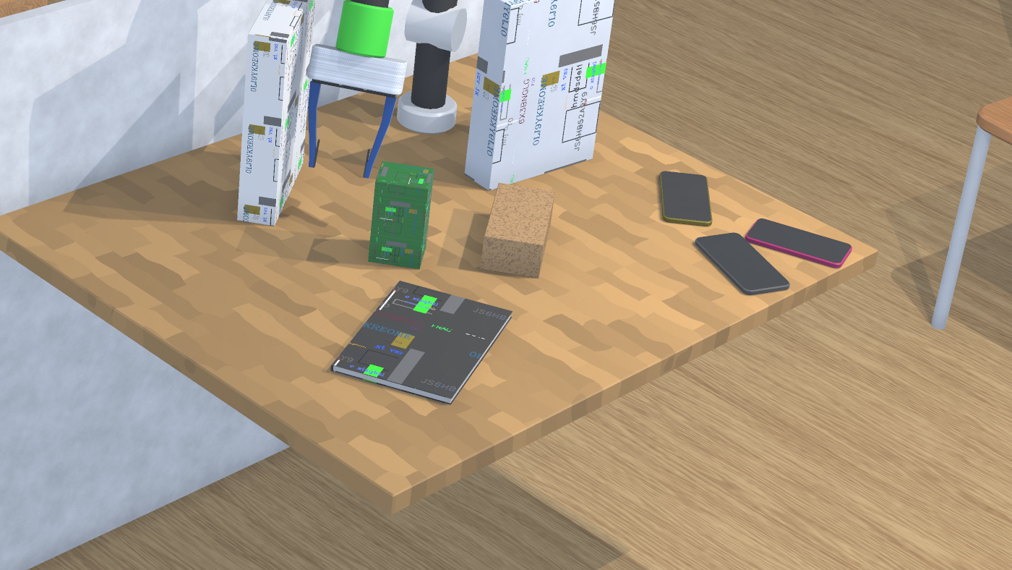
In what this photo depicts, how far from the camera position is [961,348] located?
14.491 ft

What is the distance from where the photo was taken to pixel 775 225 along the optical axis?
3.363m

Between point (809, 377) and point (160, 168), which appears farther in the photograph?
point (809, 377)

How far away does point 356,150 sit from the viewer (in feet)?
11.284

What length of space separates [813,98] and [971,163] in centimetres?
105.8

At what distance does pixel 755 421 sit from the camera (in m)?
4.117

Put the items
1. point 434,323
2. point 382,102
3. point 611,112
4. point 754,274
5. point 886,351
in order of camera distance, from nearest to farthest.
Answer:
point 434,323 < point 754,274 < point 382,102 < point 886,351 < point 611,112

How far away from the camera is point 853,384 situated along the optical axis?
13.978 feet

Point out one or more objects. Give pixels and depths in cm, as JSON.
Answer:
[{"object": "phone", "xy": [742, 263], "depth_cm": 325.3}]

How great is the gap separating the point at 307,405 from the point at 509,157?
2.213ft

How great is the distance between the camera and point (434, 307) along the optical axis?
3055 millimetres

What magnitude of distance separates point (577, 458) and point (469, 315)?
3.141 feet

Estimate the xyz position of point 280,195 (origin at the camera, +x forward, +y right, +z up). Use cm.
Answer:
(322.2, -31.5, 12.4)

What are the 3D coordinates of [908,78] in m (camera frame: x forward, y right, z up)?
(5.476, 0.953, 0.488)

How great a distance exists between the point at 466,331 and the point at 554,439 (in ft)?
3.332

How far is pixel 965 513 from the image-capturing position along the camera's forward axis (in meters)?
3.939

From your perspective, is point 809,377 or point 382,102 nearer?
point 382,102

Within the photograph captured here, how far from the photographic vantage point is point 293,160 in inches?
129.38
